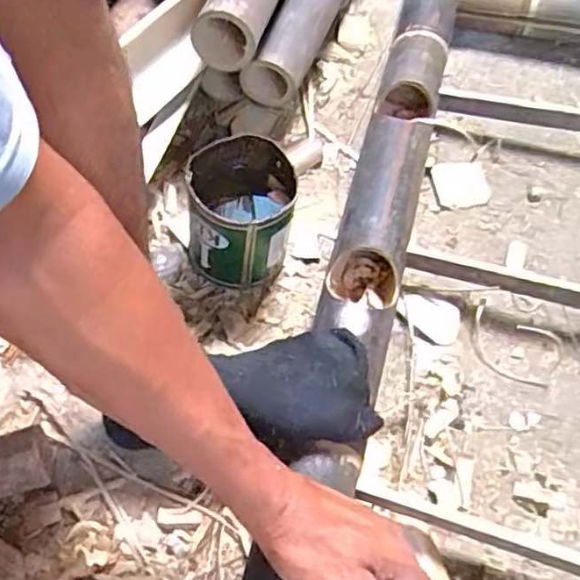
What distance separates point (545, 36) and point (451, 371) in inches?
18.24

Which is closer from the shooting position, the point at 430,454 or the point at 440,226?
the point at 430,454

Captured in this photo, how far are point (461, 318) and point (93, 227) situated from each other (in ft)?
1.390

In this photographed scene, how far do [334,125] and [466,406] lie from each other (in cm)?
35.6

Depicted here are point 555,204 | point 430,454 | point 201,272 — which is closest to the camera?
point 430,454

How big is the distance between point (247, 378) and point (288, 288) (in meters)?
0.167

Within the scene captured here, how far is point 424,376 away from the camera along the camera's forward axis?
2.000 ft

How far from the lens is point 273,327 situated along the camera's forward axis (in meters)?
0.625

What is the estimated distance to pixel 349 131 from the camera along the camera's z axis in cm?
76.0

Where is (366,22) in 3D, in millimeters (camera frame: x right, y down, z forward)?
(100, -358, 863)

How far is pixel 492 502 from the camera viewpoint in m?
0.562

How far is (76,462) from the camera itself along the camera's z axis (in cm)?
55.4

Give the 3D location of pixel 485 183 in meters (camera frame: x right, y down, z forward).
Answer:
(0.210, -0.117, 0.724)

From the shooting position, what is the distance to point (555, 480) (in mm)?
570

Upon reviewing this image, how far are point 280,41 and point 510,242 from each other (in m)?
0.324

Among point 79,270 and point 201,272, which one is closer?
point 79,270

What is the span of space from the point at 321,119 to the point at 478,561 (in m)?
0.490

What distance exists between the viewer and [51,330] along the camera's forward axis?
0.327m

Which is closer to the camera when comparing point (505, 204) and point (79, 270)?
point (79, 270)

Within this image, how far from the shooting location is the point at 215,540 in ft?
1.723

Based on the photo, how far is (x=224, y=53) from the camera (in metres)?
0.626

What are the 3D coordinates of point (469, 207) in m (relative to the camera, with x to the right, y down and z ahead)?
(0.188, -0.089, 0.706)

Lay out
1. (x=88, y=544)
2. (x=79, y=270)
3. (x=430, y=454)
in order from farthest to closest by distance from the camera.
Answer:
(x=430, y=454), (x=88, y=544), (x=79, y=270)
